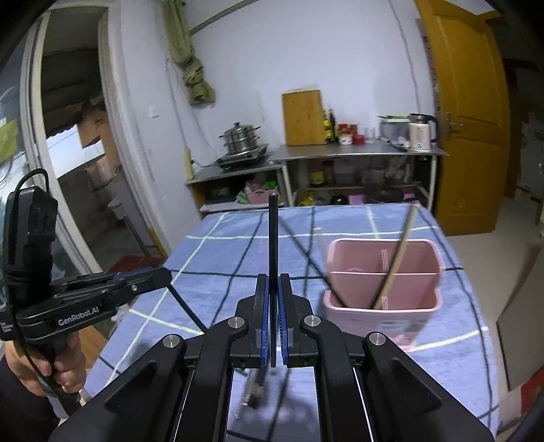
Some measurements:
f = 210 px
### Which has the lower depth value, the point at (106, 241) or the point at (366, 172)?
The point at (366, 172).

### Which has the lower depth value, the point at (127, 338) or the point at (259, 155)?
The point at (127, 338).

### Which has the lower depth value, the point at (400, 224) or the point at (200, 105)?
The point at (400, 224).

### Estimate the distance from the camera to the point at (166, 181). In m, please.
1.28 m.

